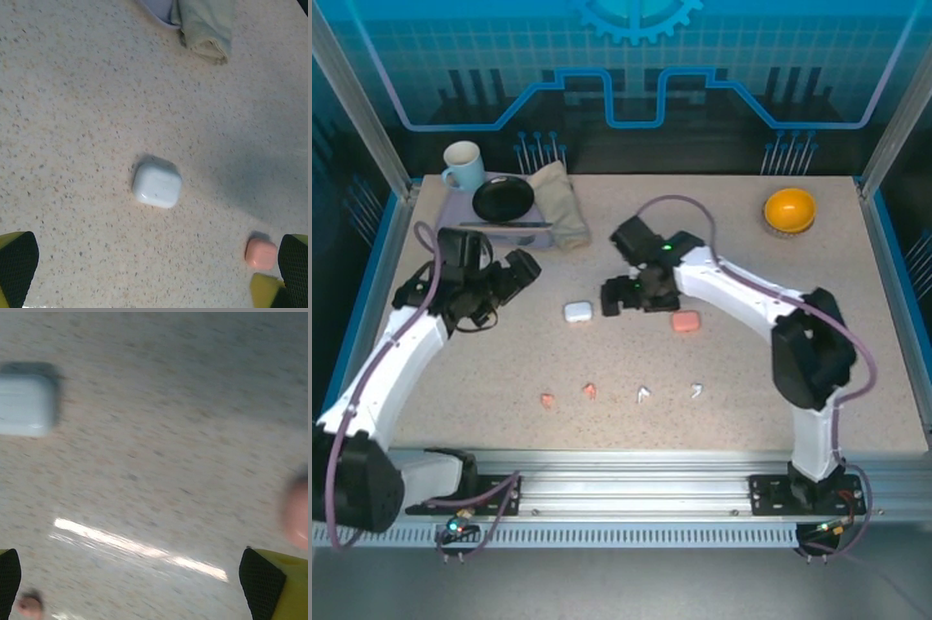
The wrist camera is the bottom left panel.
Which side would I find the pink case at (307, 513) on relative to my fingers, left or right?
Right

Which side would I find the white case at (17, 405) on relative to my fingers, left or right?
Left

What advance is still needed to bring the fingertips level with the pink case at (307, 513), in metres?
0.053 m

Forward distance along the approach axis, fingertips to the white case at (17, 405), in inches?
4.4 in

